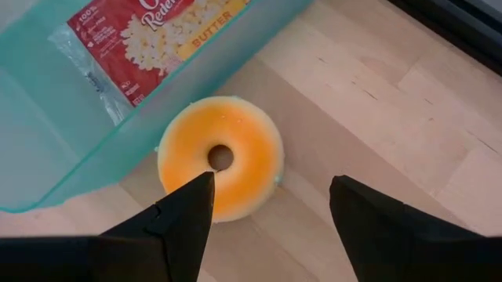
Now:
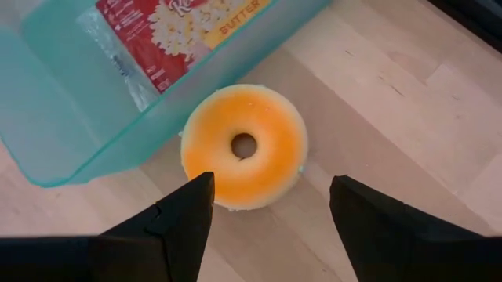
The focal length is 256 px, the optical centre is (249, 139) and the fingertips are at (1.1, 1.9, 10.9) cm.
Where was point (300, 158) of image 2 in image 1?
[276, 167]
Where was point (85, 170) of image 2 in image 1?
[60, 188]
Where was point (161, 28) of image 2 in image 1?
[134, 43]
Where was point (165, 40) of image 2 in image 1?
[138, 55]
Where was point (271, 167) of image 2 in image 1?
[248, 178]
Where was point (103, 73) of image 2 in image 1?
[78, 90]
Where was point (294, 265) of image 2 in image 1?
[277, 275]
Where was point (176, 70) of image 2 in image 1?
[151, 84]
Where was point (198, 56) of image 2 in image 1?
[171, 70]
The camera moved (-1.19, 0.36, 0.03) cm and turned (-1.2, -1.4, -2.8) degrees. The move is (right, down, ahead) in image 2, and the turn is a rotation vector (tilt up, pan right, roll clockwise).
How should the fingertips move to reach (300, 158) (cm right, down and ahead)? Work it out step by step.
In image 1: (276, 167)
Lens distortion: small
Corrected for the turn = (276, 167) rotated by (1.2, 1.4, 2.8) degrees = (281, 163)
Disparity in x = 281 − 300 = -19 px
Pixels from centre = 281 − 249 = 32 px
Depth = (focal length × move right − pixels from centre × move ahead) ÷ disparity = (256 × (-1.19) − 32 × 0.03) ÷ (-19) = (-304.64 − 0.96) ÷ (-19) = -305.6 ÷ (-19) = 16.1 cm
Right of the camera = (x − centre x) × depth ÷ focal length = (300 − 249) × 16.1 ÷ 256 = 3.2 cm
Down from the camera = (y − centre y) × depth ÷ focal length = (158 − 139) × 16.1 ÷ 256 = 1.2 cm
Offset = (right, down, depth) − fingertips = (3.2, 1.2, 16.1) − (1.1, 1.9, 10.9) = (2.1, -0.7, 5.2) cm
Between the fingers? no
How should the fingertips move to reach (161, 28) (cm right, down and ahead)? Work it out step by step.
In image 1: (134, 43)
Lens distortion: small
Corrected for the turn = (134, 43) rotated by (1.2, 1.4, 2.8) degrees = (145, 33)
Disparity in x = 145 − 161 = -16 px
Pixels from centre = 145 − 249 = -104 px
Depth = (focal length × move right − pixels from centre × move ahead) ÷ disparity = (256 × (-1.19) − (-104) × 0.03) ÷ (-16) = (-304.64 − (-3.12)) ÷ (-16) = -301.52 ÷ (-16) = 18.8 cm
Right of the camera = (x − centre x) × depth ÷ focal length = (161 − 249) × 18.8 ÷ 256 = -6.5 cm
Down from the camera = (y − centre y) × depth ÷ focal length = (28 − 139) × 18.8 ÷ 256 = -8.2 cm
Offset = (right, down, depth) − fingertips = (-6.5, -8.2, 18.8) − (1.1, 1.9, 10.9) = (-7.6, -10.1, 7.9) cm
Between the fingers? no
